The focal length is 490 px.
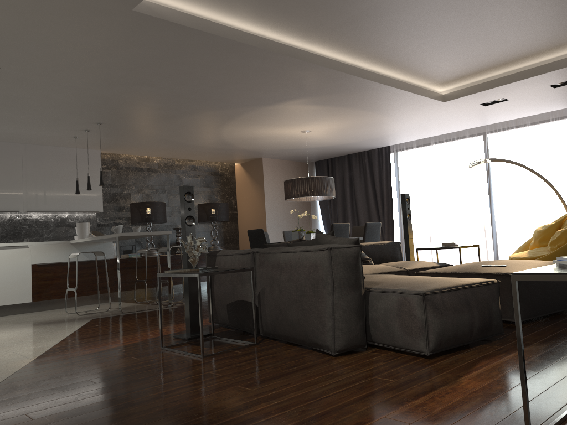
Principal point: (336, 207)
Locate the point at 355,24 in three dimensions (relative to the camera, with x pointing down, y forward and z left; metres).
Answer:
(-1.69, 4.47, -0.17)

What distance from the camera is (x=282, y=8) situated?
13.4 feet

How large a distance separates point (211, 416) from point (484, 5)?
12.9 feet

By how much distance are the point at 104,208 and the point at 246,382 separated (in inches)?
271

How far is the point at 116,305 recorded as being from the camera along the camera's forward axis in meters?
7.09

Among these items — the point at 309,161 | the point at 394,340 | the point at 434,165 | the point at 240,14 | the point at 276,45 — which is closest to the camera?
the point at 394,340

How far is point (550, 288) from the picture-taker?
381 centimetres

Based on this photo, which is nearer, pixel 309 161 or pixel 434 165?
pixel 434 165

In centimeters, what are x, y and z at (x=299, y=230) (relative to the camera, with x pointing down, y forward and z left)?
(35, 740, 57)

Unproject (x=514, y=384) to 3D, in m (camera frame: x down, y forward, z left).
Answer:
(0.81, 2.23, -0.81)

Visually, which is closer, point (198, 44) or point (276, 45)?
point (198, 44)

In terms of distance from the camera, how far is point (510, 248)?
844 centimetres

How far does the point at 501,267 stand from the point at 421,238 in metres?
5.57

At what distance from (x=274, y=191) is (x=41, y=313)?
462 cm

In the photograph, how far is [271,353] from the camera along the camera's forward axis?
321 cm

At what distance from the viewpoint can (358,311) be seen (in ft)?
10.1

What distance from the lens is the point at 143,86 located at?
5.20m

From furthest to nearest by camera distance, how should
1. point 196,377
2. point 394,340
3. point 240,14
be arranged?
1. point 240,14
2. point 394,340
3. point 196,377

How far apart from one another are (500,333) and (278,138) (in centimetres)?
571

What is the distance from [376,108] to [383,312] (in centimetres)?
420

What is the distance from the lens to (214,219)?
30.5 ft

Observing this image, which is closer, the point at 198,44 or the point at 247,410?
the point at 247,410

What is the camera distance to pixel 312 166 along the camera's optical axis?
35.8 ft
